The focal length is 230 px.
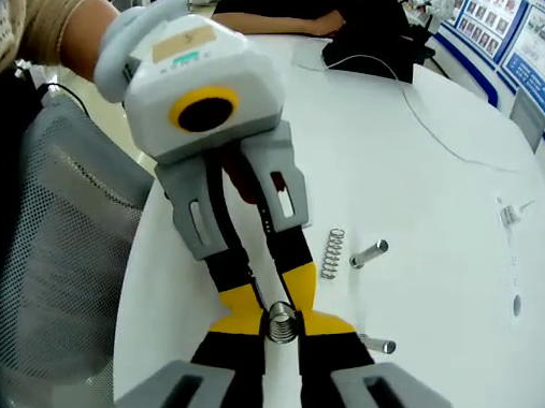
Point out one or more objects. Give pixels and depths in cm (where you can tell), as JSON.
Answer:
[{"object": "pin", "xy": [370, 252], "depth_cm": 18.4}, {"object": "loose spring", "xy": [332, 252], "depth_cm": 22.3}, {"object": "mesh chair", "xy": [54, 262]}]

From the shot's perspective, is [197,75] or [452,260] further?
[452,260]

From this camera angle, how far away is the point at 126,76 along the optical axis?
73 mm

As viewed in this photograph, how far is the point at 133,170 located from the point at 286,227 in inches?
8.22

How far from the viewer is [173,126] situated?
83 mm

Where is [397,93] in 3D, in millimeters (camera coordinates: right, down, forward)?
(260, -234, 385)

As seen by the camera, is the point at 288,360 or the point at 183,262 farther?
the point at 183,262

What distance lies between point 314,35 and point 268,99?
57.8 centimetres

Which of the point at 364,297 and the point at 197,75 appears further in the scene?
the point at 364,297

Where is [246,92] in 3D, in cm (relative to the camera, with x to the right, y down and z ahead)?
(-1.0, -4.3, 8.0)

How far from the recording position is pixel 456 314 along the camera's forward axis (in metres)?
0.19

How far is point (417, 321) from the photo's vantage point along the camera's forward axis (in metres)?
0.19

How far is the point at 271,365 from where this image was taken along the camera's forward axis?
0.17 m

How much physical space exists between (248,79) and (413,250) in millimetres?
257

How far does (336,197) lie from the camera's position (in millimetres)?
258

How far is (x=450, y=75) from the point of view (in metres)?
2.03

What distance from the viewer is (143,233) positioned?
224 millimetres

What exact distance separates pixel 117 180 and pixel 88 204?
0.05 meters
